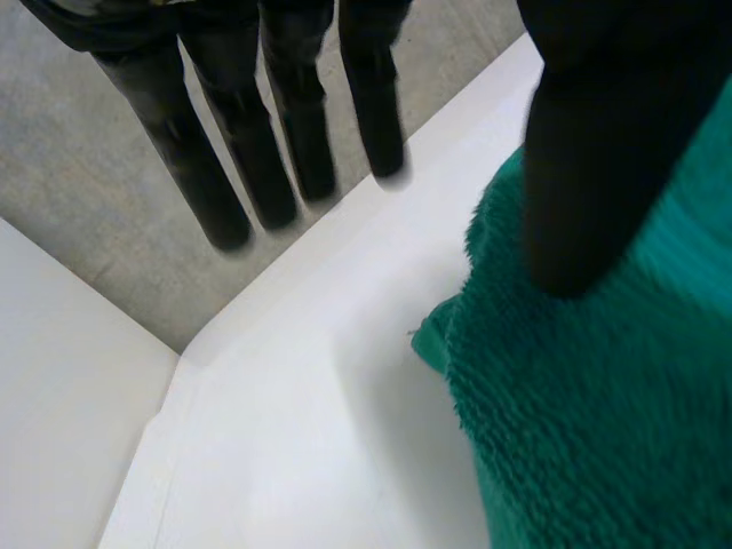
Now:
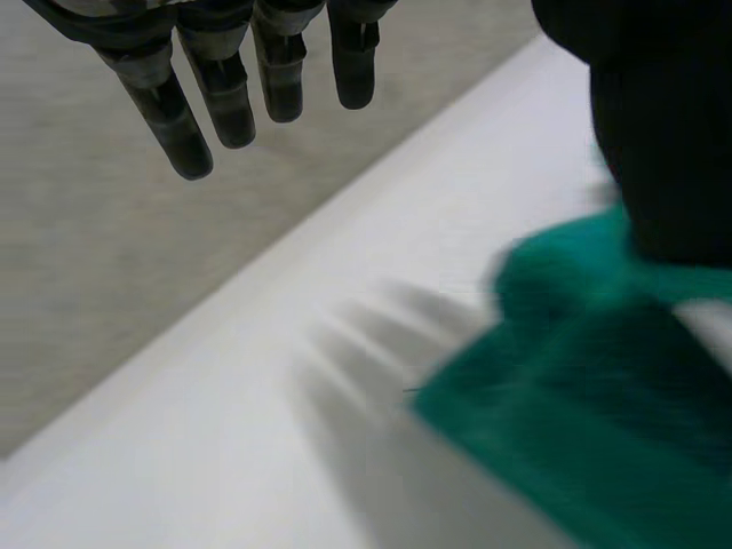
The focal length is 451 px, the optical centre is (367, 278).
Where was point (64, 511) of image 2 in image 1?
[349, 296]
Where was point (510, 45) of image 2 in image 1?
out of view
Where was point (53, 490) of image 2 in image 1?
[317, 292]
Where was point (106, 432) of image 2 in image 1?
[350, 248]
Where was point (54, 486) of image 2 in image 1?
[317, 290]
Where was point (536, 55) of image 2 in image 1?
out of view
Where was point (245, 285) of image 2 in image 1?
[449, 121]
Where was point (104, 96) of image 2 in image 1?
out of view
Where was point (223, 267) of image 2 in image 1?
[413, 113]
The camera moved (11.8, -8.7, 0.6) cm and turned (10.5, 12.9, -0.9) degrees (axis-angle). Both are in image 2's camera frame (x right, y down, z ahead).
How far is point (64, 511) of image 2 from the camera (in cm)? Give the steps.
Match in image 1: (349, 296)
Lens distortion: small
With the camera's turn undone = (349, 296) rotated by (-10.5, -12.9, 0.9) degrees = (242, 382)
Shift in x = 242 − 64 = 178 px
Pixels from centre = 242 − 367 = -125 px
Depth = (focal length × move right − pixels from centre × move ahead) ÷ shift = (451 × 11.8 − (-125) × 0.6) ÷ 178 = (5321.8 − (-75)) ÷ 178 = 5396.8 ÷ 178 = 30.3 cm
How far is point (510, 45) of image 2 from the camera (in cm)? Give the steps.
Match in image 1: out of view, so can't triangulate
Depth ≈ 71.7 cm
